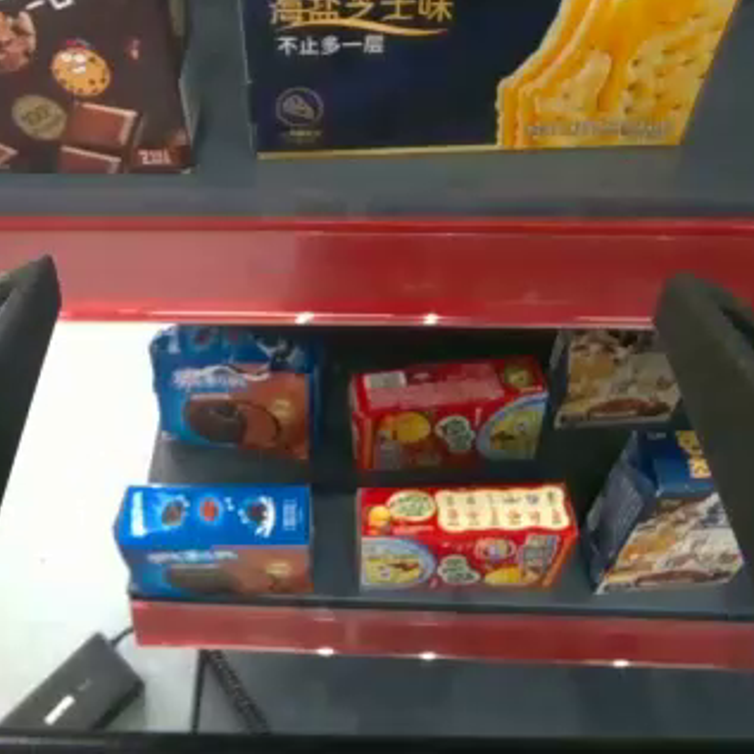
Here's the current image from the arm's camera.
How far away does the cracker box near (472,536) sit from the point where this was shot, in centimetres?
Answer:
roughly 52.4cm
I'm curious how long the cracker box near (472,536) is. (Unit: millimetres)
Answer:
roughly 144mm
